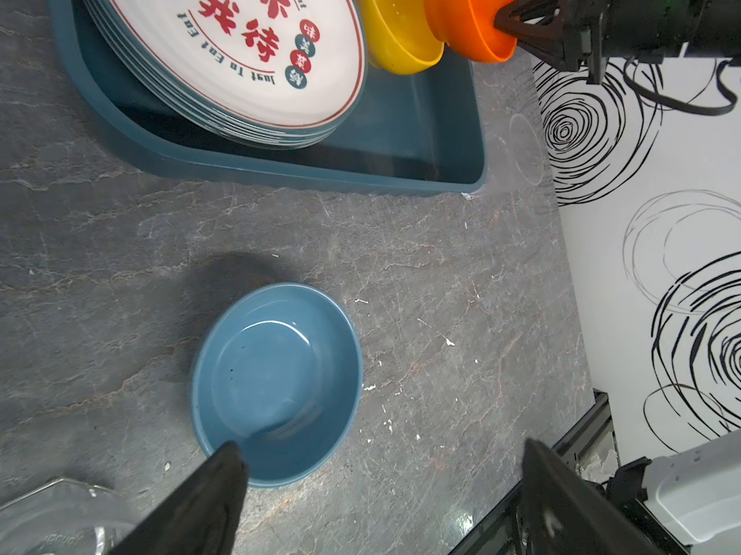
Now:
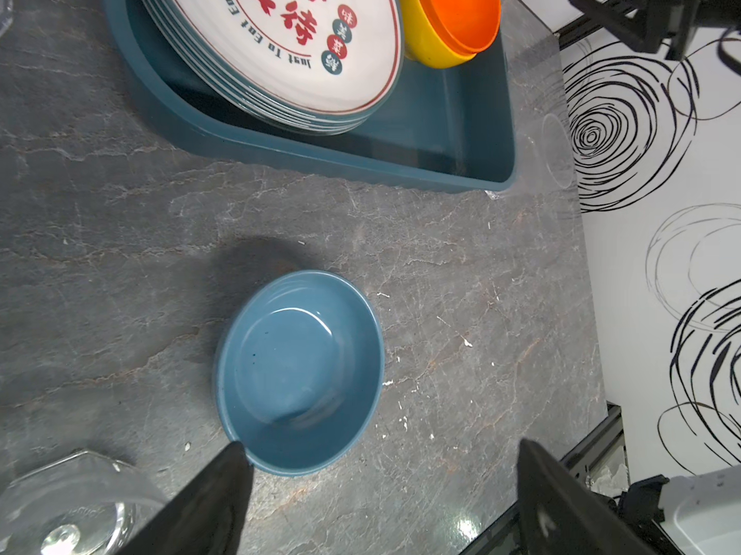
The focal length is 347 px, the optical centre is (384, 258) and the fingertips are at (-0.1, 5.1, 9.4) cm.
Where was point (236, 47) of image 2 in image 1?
[195, 69]
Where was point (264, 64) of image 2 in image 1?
[226, 84]
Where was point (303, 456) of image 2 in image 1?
[286, 466]
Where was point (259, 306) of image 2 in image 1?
[233, 322]
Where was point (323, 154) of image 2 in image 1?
[290, 169]
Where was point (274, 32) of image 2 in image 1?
[236, 51]
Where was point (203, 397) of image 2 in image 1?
[181, 415]
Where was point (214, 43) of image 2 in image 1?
[173, 67]
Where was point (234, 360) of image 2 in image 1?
[210, 377]
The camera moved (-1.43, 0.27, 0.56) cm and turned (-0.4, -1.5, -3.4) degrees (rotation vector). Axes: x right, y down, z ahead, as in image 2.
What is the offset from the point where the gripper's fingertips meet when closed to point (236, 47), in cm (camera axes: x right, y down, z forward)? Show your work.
In image 1: (195, 69)
Lens distortion: small
Without the rotation = (195, 69) rotated by (0.4, 1.5, 3.4) degrees = (217, 58)
Parallax in x = 217 - 236 = -19 px
Pixels from centre = 217 - 384 = -167 px
Depth = (focal length * move right - pixels from centre * move ahead) / parallax = (347 * (-1.43) - (-167) * 0.56) / (-19) = (-496.21 - (-93.52)) / (-19) = -402.69 / (-19) = 21.2 cm
Right of the camera ~ -9.1 cm
Down from the camera ~ -12.1 cm
From the fingertips = (right, down, depth) - fingertips = (-9.1, -12.1, 21.2) - (-0.1, 5.1, 9.4) = (-9.0, -17.2, 11.8) cm
If I closed now, would that point be between the fingertips? no
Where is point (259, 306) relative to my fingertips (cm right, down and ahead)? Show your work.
In image 1: (233, 322)
Lens distortion: small
Without the rotation = (233, 322) rotated by (0.4, 1.5, 3.4) degrees = (240, 310)
Parallax in x = 240 - 259 = -19 px
Pixels from centre = 240 - 384 = -144 px
Depth = (focal length * move right - pixels from centre * move ahead) / parallax = (347 * (-1.43) - (-144) * 0.56) / (-19) = (-496.21 - (-80.64)) / (-19) = -415.57 / (-19) = 21.9 cm
Right of the camera ~ -7.9 cm
Down from the camera ~ 2.8 cm
From the fingertips = (right, down, depth) - fingertips = (-7.9, 2.8, 21.9) - (-0.1, 5.1, 9.4) = (-7.8, -2.3, 12.5) cm
If I closed now, would that point be between the fingertips? no
